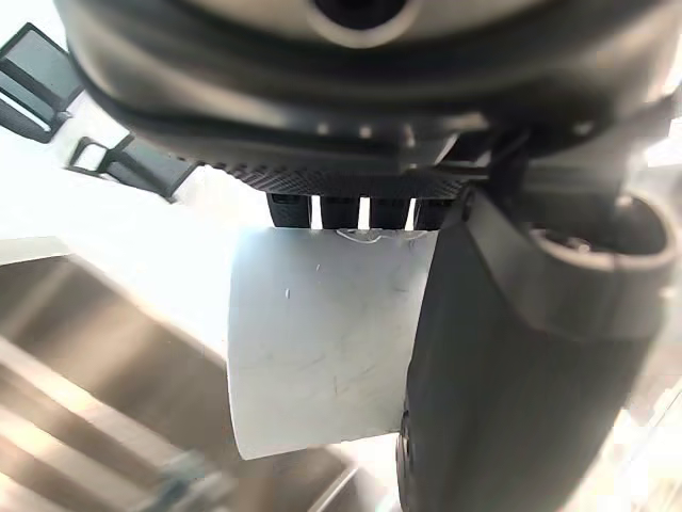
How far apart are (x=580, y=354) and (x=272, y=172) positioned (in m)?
0.06

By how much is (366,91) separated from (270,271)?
0.196ft

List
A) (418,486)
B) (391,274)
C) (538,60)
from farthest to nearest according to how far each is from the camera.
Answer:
(391,274) → (418,486) → (538,60)

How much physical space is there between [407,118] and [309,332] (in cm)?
5.7

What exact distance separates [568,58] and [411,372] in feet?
0.20

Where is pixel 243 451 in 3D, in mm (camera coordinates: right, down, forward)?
(-31, 50, 90)

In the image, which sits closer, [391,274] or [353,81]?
[353,81]

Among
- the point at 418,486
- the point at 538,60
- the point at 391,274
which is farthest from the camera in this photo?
the point at 391,274

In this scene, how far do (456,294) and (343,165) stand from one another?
1.17 inches

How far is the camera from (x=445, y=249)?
0.06 metres

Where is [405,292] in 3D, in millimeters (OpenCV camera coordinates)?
(14, 6, 90)

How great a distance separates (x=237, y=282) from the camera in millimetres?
90

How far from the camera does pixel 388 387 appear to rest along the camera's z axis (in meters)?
0.08

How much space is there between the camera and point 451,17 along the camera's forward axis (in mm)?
39

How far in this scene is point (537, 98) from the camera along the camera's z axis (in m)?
0.04

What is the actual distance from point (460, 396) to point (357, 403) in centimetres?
3.5

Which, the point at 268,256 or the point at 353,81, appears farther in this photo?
the point at 268,256

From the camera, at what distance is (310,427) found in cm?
8.5

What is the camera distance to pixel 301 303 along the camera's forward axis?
8.7cm

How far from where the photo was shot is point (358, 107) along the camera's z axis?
0.04m

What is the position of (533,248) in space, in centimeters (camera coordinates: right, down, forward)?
(2.5, -0.3, 4.4)

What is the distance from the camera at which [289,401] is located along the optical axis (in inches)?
3.30
